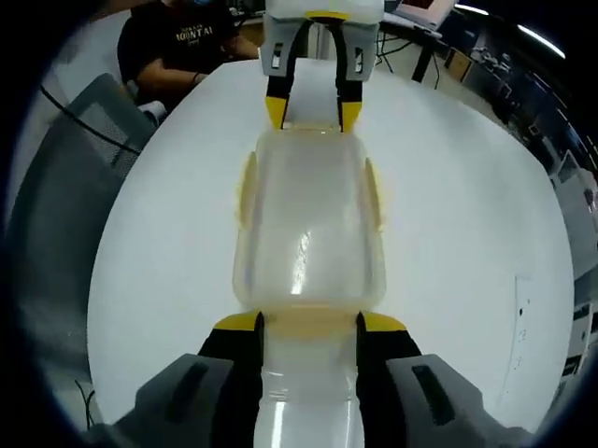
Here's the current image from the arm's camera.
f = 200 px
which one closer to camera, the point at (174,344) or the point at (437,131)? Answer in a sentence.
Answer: From the camera's viewpoint, the closer of the point at (174,344) and the point at (437,131) is the point at (174,344).
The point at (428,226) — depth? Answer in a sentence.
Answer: The distance from the camera to the point at (428,226) is 17.2 centimeters.
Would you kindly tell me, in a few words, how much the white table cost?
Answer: Can't tell from the photo.
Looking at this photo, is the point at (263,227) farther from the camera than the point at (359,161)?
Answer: No
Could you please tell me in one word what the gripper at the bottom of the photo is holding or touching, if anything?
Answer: Container
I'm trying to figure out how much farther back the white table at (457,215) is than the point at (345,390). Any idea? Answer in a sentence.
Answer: From the camera, the white table at (457,215) is more distant than the point at (345,390) by 6.9 centimeters.
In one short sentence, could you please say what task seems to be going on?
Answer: Two grippers seem to be handling a translucent plastic container together over a white table.
